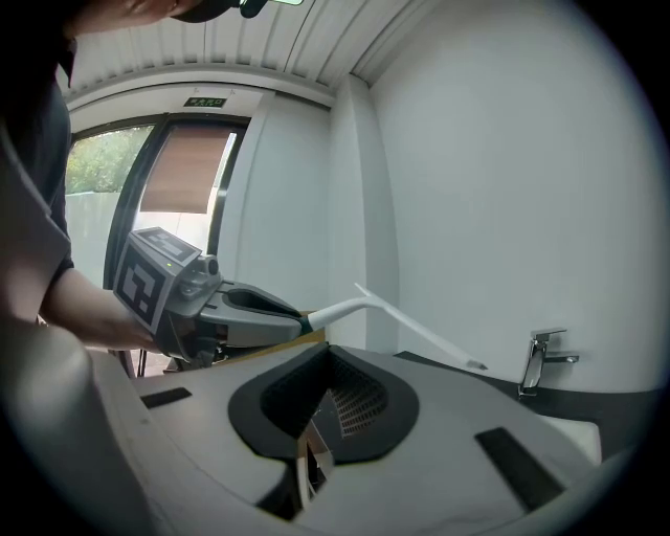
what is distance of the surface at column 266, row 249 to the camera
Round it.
Roughly 0.78 meters
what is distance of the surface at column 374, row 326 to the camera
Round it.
Roughly 0.62 meters
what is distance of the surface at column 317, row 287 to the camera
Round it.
Roughly 0.88 meters
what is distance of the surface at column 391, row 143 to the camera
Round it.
Roughly 0.72 meters
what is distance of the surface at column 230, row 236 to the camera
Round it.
Roughly 0.70 meters
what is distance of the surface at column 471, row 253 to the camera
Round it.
Roughly 0.43 meters
